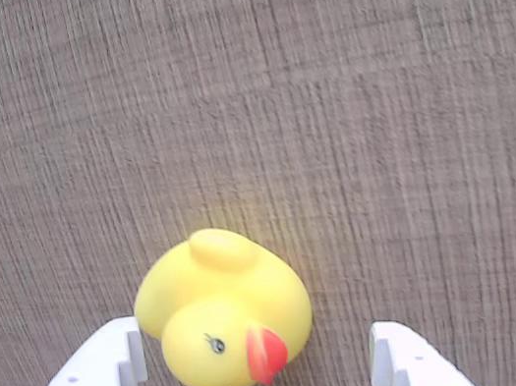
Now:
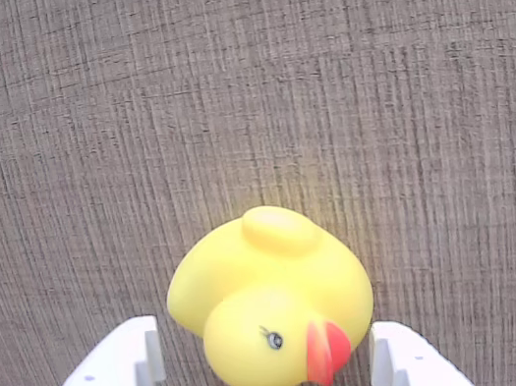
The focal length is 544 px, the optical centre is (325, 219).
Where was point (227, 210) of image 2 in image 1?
[182, 232]
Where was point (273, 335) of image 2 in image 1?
[216, 341]
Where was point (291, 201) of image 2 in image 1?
[235, 223]
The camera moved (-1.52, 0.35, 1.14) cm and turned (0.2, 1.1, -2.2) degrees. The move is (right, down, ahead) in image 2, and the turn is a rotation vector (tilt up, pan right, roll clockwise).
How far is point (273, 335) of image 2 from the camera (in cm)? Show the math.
Same point in image 1: (216, 341)
Lens distortion: small
Corrected for the turn = (216, 341) rotated by (-0.2, -1.1, 2.2) degrees = (200, 339)
Shift in x = 200 - 273 = -73 px
Pixels from centre = 200 - 325 = -125 px
Depth = (focal length * move right - pixels from centre * move ahead) / shift = (544 * (-1.52) - (-125) * 1.14) / (-73) = (-826.88 - (-142.5)) / (-73) = -684.38 / (-73) = 9.4 cm
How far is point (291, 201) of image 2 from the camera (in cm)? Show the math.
Same point in image 1: (235, 223)
Lens distortion: small
Corrected for the turn = (235, 223) rotated by (-0.2, -1.1, 2.2) degrees = (224, 221)
Shift in x = 224 - 291 = -67 px
Pixels from centre = 224 - 325 = -101 px
Depth = (focal length * move right - pixels from centre * move ahead) / shift = (544 * (-1.52) - (-101) * 1.14) / (-67) = (-826.88 - (-115.14)) / (-67) = -711.74 / (-67) = 10.6 cm
